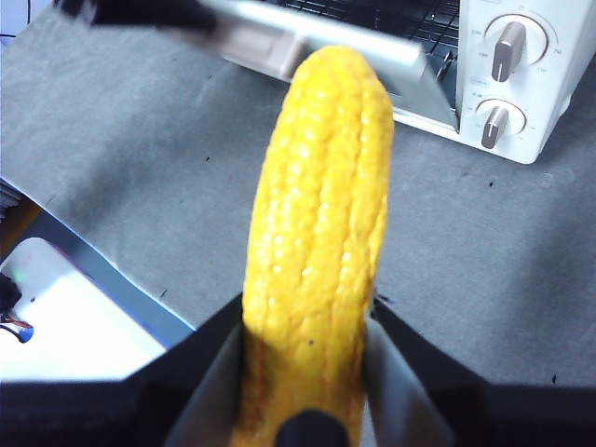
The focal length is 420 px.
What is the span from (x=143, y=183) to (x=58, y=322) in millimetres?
175

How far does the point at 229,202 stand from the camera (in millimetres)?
451

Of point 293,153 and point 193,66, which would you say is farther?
point 193,66

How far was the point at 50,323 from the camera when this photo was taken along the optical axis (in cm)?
44.9

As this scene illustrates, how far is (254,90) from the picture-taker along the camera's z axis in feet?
1.668

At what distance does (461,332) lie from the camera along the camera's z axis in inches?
13.33

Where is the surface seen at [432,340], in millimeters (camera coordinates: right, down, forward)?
(103, 96, 342)

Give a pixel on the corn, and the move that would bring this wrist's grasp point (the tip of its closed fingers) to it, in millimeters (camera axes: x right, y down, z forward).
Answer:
(321, 187), offset (4, -34, -32)

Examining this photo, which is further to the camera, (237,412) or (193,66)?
(193,66)

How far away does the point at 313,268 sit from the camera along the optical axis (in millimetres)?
102

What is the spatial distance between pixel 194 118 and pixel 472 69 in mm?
339

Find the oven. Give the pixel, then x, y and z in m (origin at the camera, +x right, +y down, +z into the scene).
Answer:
(531,92), at (0.150, -0.086, 0.280)

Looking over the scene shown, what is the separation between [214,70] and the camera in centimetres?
54.2

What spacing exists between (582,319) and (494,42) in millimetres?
216

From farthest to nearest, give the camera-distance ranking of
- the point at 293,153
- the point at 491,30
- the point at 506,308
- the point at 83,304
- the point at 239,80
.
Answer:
the point at 239,80 → the point at 83,304 → the point at 506,308 → the point at 491,30 → the point at 293,153

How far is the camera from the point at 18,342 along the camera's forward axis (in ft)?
1.472

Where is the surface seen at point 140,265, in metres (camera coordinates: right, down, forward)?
(-0.176, 0.047, 0.448)

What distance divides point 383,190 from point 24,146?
2.081 feet

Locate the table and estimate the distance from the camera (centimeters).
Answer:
[139, 140], 52.7 centimeters

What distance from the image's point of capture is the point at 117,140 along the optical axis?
1.762 ft
